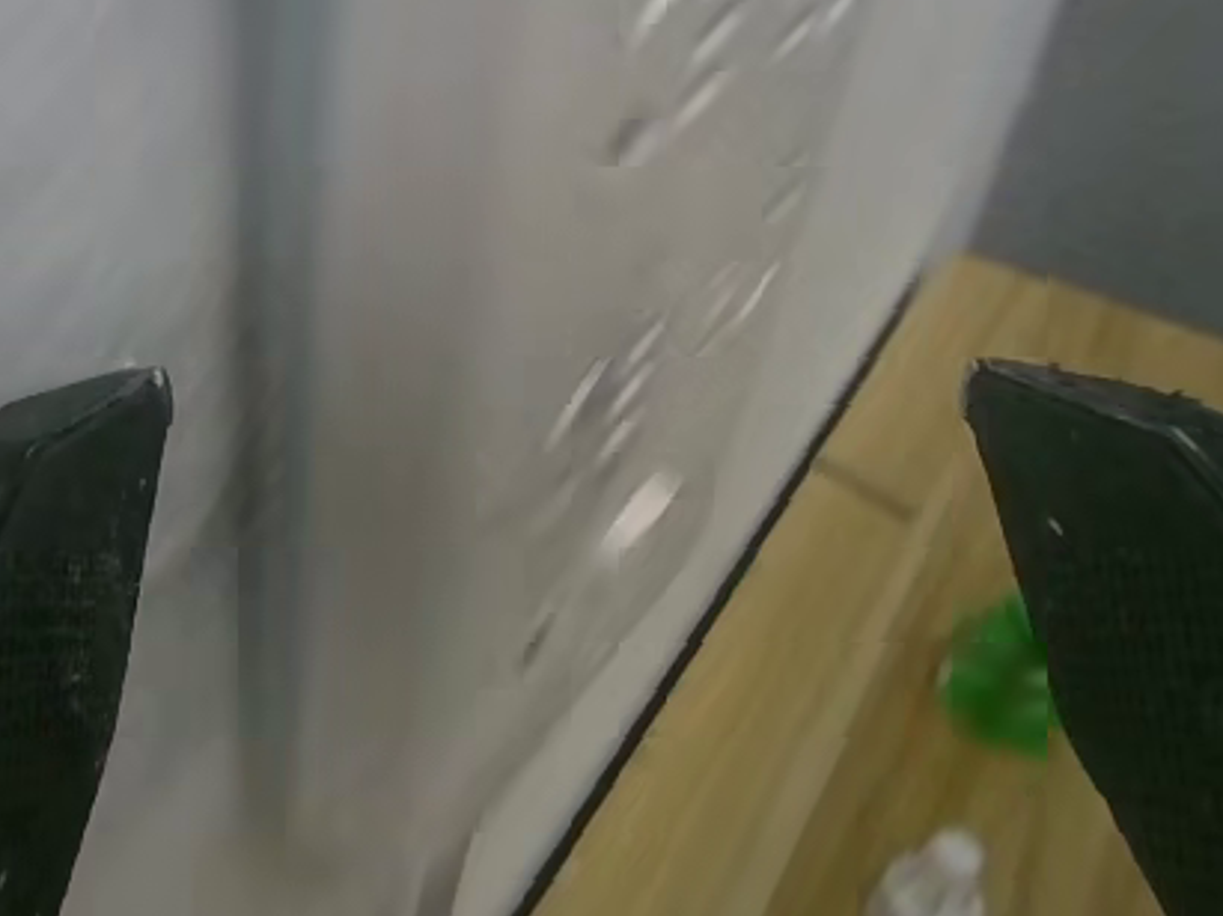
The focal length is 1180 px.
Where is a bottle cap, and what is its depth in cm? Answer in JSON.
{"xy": [929, 902], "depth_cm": 32.1}
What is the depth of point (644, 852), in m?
0.33
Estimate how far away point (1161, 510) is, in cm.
7.4
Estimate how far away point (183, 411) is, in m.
0.10
